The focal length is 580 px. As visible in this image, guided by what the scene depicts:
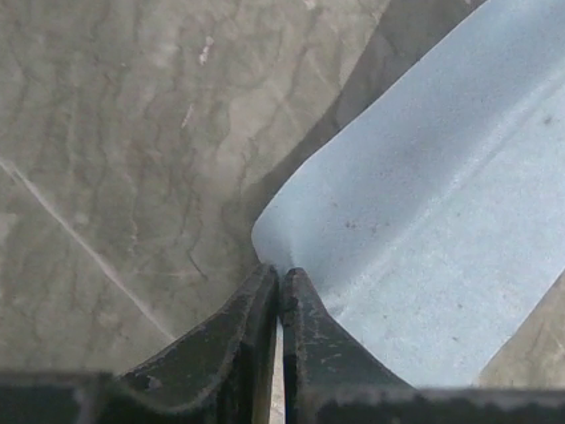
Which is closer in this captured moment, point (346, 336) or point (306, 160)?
point (346, 336)

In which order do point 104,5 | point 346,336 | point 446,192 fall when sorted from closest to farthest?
point 346,336 → point 104,5 → point 446,192

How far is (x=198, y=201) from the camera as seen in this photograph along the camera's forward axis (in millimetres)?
153

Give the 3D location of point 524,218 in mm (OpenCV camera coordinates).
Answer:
(77, 2, 179)

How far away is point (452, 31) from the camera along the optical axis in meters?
0.168

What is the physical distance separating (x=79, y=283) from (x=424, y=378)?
10.4 cm

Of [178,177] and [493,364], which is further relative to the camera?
[493,364]

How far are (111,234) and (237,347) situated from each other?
0.069 metres

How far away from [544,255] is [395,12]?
3.58 inches

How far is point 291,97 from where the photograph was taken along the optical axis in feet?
0.514

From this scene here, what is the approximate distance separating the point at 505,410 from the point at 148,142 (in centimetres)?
12.8

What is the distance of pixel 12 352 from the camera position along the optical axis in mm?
143

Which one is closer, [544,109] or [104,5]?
[104,5]

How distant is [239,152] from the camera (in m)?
0.154

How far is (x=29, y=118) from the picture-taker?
0.459 feet

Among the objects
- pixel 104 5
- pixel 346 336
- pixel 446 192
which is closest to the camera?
pixel 346 336

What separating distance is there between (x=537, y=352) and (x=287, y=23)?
13.2 centimetres

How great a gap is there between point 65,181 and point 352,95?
0.080 meters

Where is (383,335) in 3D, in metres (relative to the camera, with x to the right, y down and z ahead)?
(0.030, 0.037, 0.169)

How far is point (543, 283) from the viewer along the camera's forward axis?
184 millimetres

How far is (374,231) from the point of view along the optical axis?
0.160m

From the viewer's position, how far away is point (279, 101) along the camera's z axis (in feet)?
0.512

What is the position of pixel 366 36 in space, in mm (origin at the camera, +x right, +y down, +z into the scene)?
(24, -50, 161)
